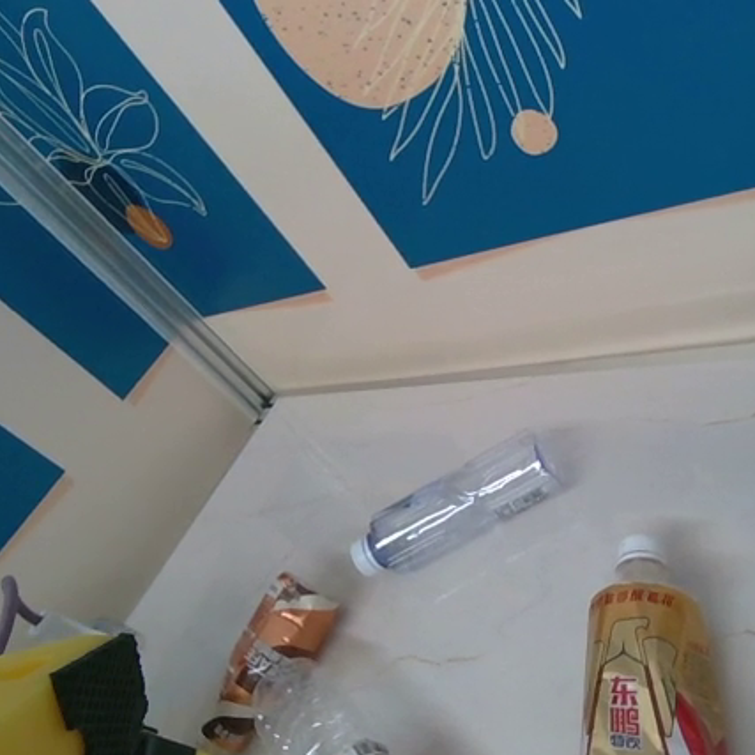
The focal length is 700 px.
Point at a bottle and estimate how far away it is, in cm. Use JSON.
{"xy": [511, 478], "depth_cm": 54.0}
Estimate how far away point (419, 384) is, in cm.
78.1
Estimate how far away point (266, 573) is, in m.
0.69
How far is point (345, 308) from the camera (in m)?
0.76
